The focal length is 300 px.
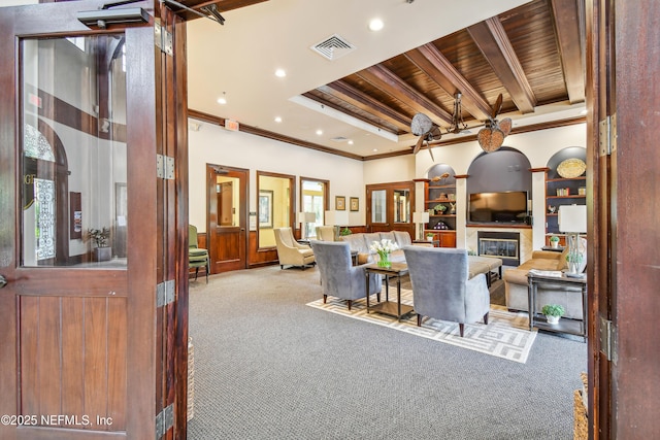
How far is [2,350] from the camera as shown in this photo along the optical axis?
1.40 meters

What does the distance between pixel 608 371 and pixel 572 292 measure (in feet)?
9.57

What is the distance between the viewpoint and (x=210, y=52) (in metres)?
3.64

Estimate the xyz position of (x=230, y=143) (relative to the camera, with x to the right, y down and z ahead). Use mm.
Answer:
(-2155, -1653, 6551)

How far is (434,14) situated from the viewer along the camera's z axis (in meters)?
2.97

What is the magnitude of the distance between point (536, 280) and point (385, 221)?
6.50m

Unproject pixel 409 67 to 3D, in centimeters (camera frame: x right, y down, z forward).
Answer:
(122, -233, 461)

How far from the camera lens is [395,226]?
9375 mm

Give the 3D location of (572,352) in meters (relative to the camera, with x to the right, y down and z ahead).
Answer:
(2.18, 1.19, 2.71)

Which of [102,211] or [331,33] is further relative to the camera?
[331,33]

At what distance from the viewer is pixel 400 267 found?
3799mm

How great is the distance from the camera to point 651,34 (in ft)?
2.60

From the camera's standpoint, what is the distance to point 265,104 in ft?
17.8

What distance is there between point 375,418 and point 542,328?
2.34 metres

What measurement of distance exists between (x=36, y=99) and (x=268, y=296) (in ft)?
12.0

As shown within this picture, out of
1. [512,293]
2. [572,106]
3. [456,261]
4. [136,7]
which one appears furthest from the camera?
[572,106]

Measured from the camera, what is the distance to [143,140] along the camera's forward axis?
134 cm

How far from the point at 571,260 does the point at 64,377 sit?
14.0ft

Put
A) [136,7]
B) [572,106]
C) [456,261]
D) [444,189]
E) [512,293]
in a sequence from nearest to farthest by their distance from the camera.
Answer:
[136,7] < [456,261] < [512,293] < [572,106] < [444,189]

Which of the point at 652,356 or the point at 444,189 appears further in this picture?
the point at 444,189

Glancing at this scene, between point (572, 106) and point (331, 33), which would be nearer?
point (331, 33)

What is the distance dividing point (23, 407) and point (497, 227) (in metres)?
7.91

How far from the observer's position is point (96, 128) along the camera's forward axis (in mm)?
1640
